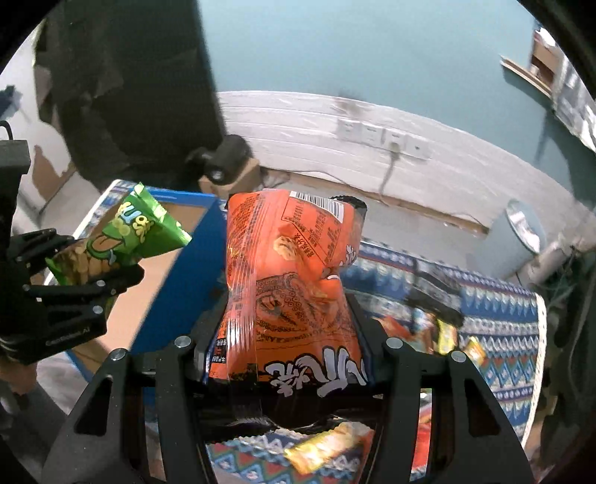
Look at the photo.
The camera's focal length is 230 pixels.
what depth is the spot at column 187, row 313 at
Round it. -> 28 centimeters
Estimate the distance from the camera to the spot at column 227, row 195. Round it. -> 88 centimeters
Which has more distance from the camera: the orange snack bag at column 291, row 283 or the spot at column 302, row 107? -> The spot at column 302, row 107
closest to cam between the spot at column 425, row 300 and the spot at column 258, row 337? -> The spot at column 258, row 337
How far away does the spot at column 214, row 358 sit from the point where this was shot? Round it. -> 7 centimeters
Need depth of the spot at column 374, row 336 from the camera. Round it. -> 8 centimeters
Determine the distance from the orange snack bag at column 291, row 283 to the spot at column 214, row 358. Round it. -> 4 centimeters
